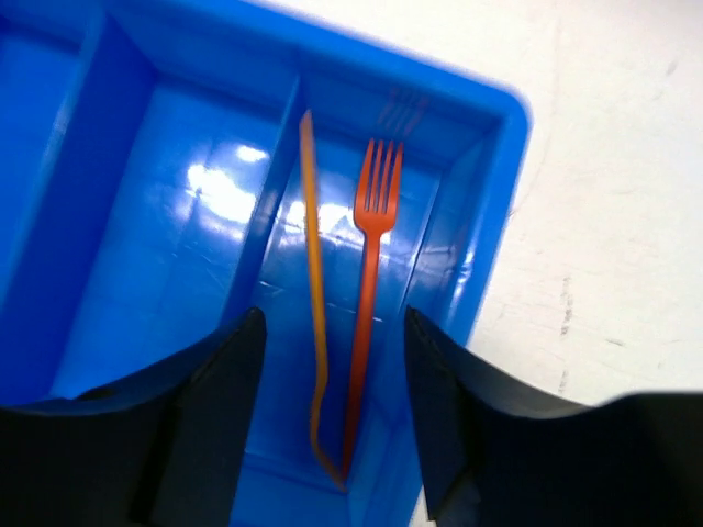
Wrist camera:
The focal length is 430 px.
depth to point (272, 89) - 19.9 cm
point (624, 383) distance from viewpoint - 24.4 cm
point (272, 89) ↔ point (79, 367) distance - 17.2 cm
point (389, 248) / point (298, 504) distance - 13.5 cm
depth at point (389, 248) - 23.1 cm
3D distance between point (625, 201) and point (624, 383) - 10.5 cm
distance camera to point (625, 201) - 24.7 cm
